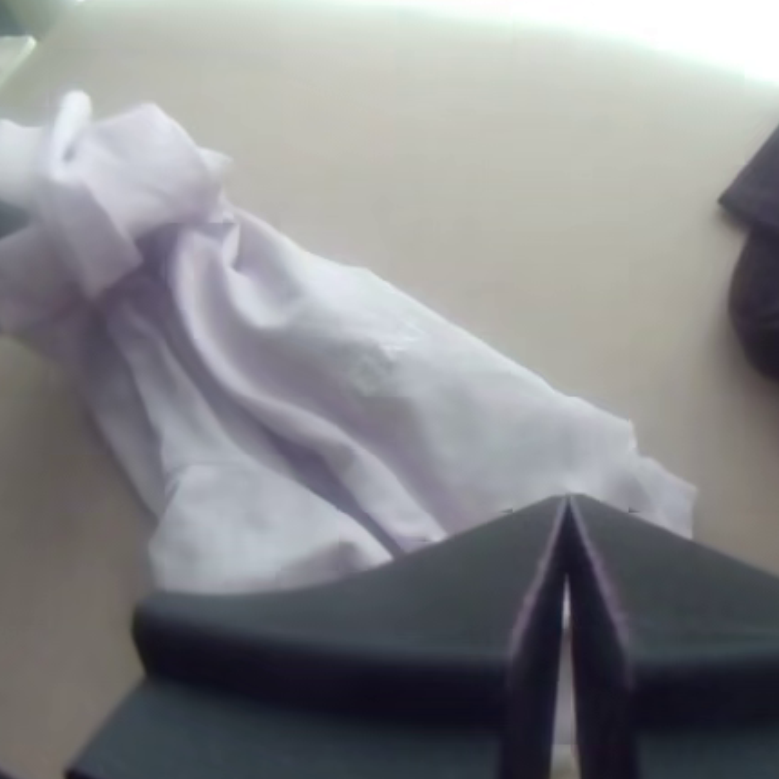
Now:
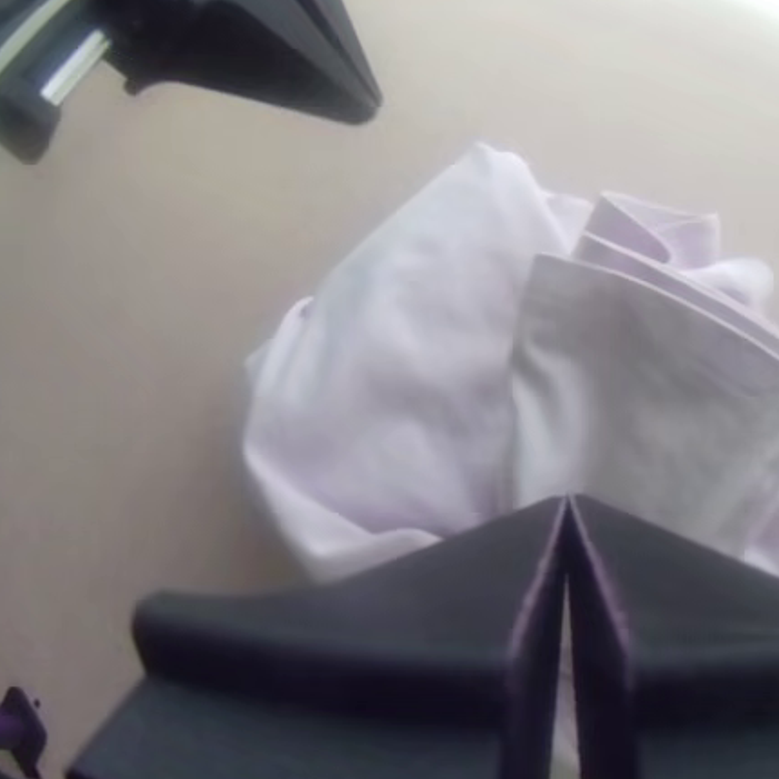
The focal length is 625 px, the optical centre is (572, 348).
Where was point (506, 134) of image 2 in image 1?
[275, 217]
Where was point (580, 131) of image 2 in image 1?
[340, 200]
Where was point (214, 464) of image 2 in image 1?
[74, 571]
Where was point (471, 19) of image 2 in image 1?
[246, 104]
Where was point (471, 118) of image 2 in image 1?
[245, 206]
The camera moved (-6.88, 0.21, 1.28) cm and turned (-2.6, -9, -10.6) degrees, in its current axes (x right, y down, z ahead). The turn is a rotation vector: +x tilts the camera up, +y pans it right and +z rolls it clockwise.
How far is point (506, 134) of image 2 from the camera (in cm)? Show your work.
In image 1: (275, 217)
Lens distortion: too large to triangulate
Depth ≈ 35.7 cm
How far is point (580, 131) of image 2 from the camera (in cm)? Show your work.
In image 1: (340, 200)
Lens distortion: too large to triangulate
Depth ≈ 35.3 cm
